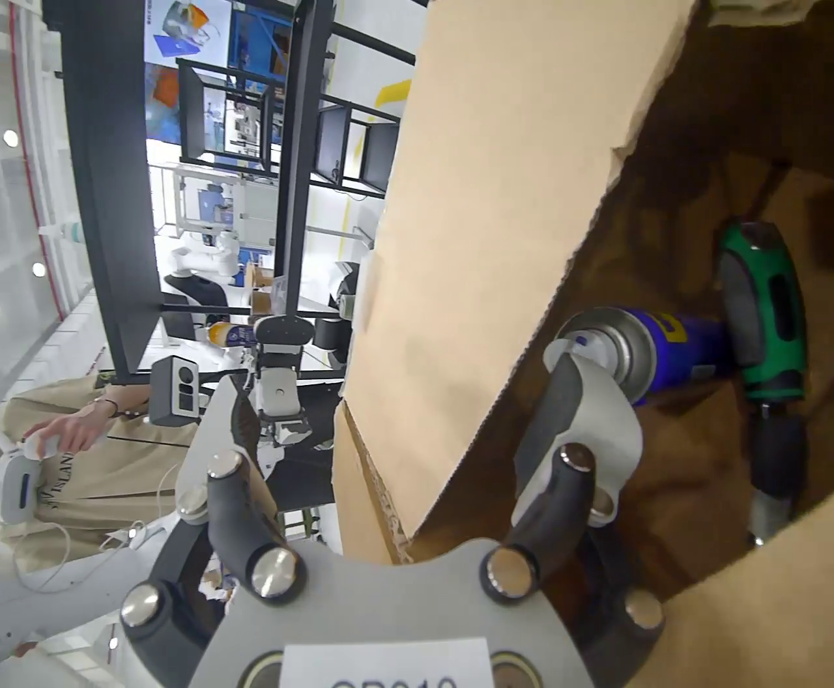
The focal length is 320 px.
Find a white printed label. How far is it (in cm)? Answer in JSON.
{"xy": [444, 662], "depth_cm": 5.2}
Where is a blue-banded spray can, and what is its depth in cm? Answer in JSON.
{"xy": [653, 352], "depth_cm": 12.0}
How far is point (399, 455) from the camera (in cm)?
17.4
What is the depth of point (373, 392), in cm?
20.2
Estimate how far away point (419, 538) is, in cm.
17.1
